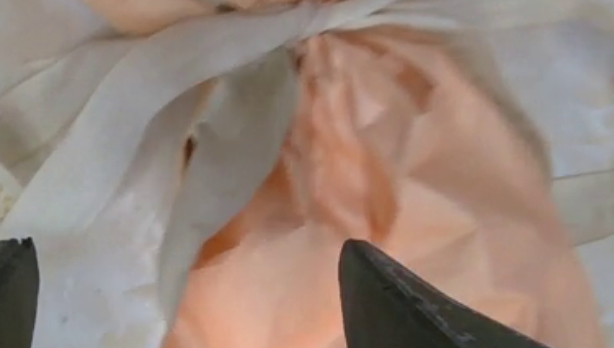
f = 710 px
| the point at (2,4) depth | 24.1 cm |
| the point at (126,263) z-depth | 25.9 cm |
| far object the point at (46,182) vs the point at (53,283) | The point at (53,283) |
